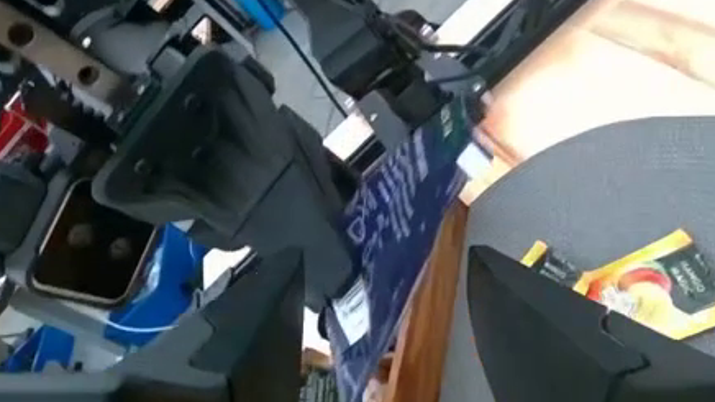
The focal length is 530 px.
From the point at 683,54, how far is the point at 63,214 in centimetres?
45.6

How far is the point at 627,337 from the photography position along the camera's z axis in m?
0.07

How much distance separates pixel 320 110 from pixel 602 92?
2.40 meters

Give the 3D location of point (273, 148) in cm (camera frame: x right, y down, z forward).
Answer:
(-2.5, -1.5, 15.5)

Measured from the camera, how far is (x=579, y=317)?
75 millimetres

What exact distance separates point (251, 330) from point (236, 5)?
14.053 feet

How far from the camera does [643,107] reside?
0.42m

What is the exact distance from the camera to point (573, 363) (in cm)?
6.9

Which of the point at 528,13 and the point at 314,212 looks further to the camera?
the point at 528,13

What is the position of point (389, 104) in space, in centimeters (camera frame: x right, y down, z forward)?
(3.3, -10.4, 56.5)

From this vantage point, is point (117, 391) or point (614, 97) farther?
point (614, 97)

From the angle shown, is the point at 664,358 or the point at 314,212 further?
the point at 314,212

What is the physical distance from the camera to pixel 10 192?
0.17m

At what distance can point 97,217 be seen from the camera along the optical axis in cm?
19.0

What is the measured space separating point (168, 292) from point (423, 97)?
2.19 m

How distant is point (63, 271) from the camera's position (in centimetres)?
18.3

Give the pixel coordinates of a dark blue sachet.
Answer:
(389, 215)

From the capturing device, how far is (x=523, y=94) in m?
0.53
